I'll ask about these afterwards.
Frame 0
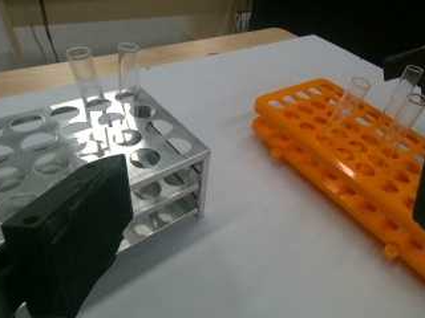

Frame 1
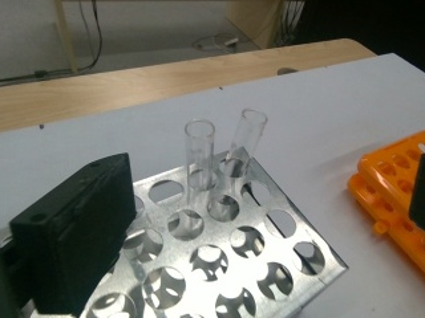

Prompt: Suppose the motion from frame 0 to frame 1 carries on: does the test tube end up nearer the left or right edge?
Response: right

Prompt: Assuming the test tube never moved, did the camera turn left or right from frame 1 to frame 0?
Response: right

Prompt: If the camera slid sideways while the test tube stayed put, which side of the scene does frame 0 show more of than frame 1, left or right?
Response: right

